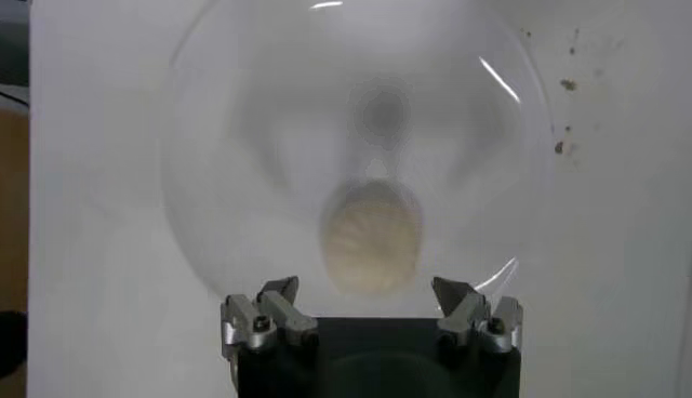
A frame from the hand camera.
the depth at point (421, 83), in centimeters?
29.7 centimeters
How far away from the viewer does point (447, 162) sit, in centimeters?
30.7 centimeters
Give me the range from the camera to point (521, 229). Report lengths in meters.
0.313 meters
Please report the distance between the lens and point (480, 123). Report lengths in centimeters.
30.4 centimeters
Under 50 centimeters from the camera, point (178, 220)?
yes
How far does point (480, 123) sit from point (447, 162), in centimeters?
4.4 centimeters
